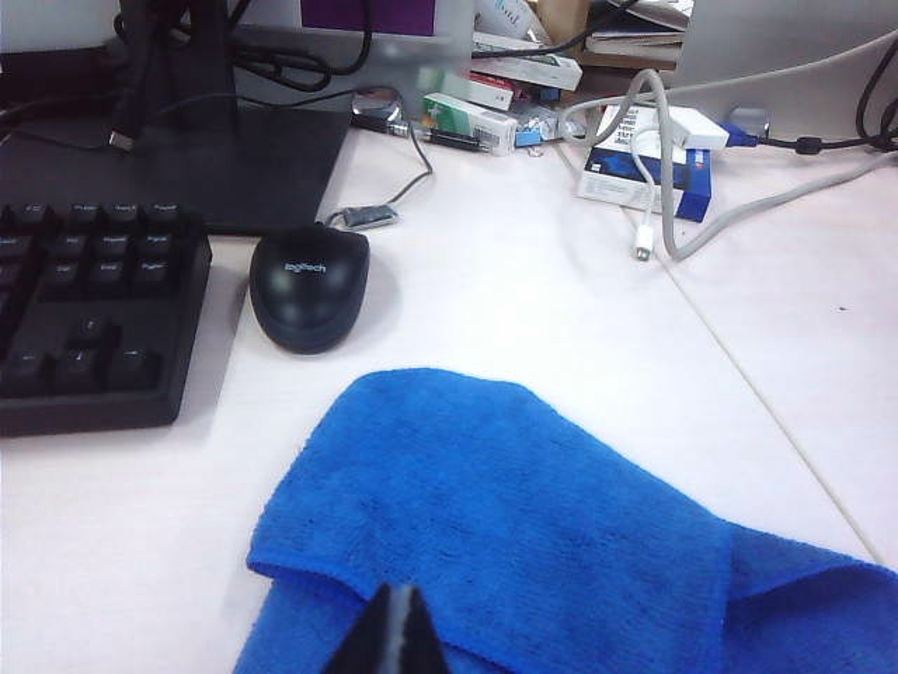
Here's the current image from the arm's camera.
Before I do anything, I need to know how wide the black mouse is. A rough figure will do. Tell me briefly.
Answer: It measures about 6 centimeters.
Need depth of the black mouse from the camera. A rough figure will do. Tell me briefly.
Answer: It's roughly 32 centimeters from the lens.
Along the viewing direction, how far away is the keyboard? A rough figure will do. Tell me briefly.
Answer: Roughly 30 centimeters.
